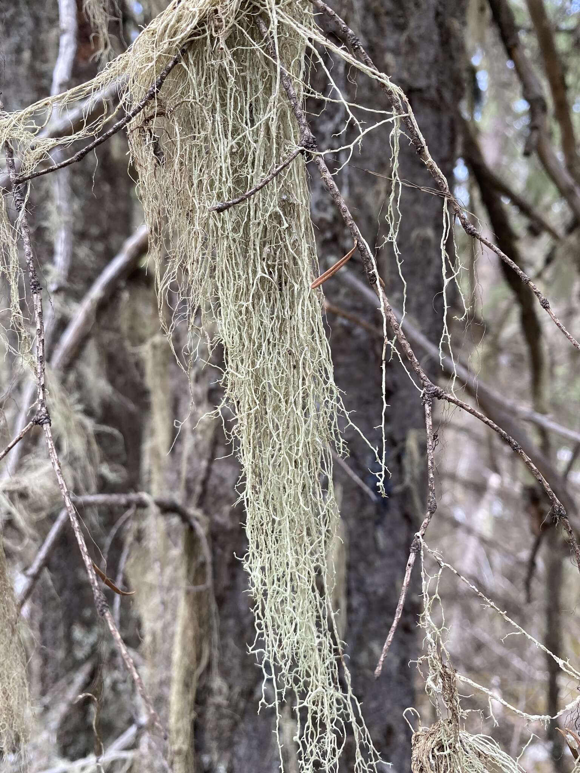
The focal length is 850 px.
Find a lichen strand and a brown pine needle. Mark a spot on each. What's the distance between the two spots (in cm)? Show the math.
Lichen strand: pixel (259, 342), depth ≈ 28.6 cm
Brown pine needle: pixel (333, 268), depth ≈ 29.0 cm
Difference across the image ≈ 3.6 cm
Depth difference = 29.0 - 28.6 = 0.4 cm
Distance = √(difference across the image² + depth difference²) = √(3.6² + 0.4²) = 3.6 cm
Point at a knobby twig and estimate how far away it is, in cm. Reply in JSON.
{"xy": [52, 448], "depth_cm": 25.2}
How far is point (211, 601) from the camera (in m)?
0.43
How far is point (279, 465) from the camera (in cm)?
29.0
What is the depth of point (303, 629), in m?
0.29
